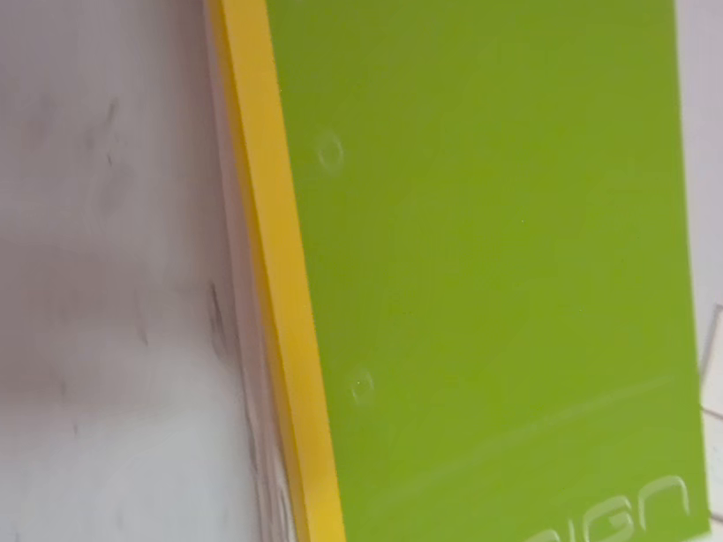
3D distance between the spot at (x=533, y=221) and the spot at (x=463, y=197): 27 millimetres
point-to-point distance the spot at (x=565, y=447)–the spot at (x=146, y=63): 145 millimetres
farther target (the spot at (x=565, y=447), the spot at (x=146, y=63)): the spot at (x=565, y=447)
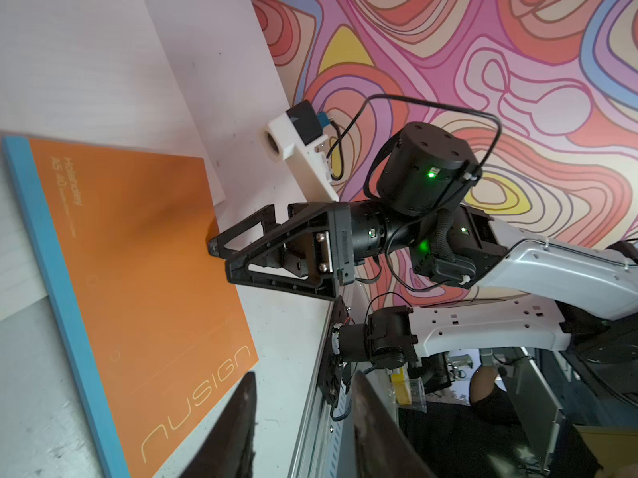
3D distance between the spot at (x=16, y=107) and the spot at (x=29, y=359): 134 millimetres
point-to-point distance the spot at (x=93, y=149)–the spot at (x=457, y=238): 322 millimetres
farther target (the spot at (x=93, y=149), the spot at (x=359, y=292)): the spot at (x=359, y=292)
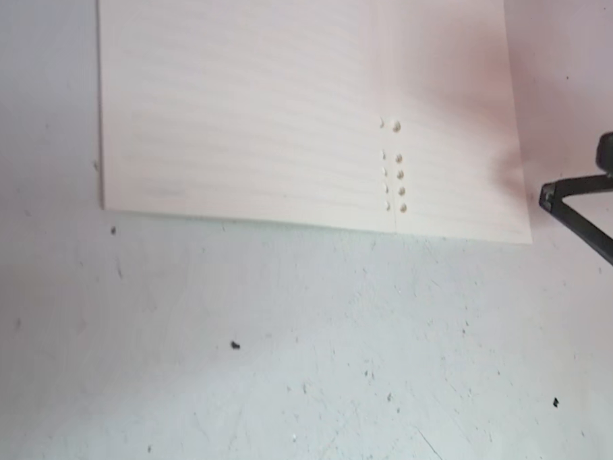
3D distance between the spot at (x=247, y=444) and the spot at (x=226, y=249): 77 millimetres
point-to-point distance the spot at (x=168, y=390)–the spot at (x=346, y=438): 88 millimetres
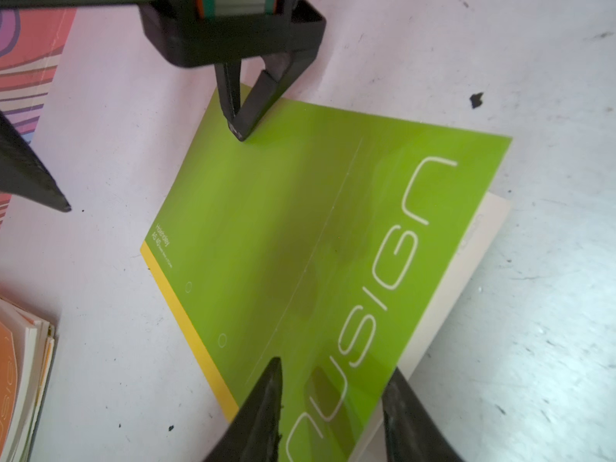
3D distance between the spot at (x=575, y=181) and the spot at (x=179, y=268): 236 millimetres
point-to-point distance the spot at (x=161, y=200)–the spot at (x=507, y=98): 244 millimetres
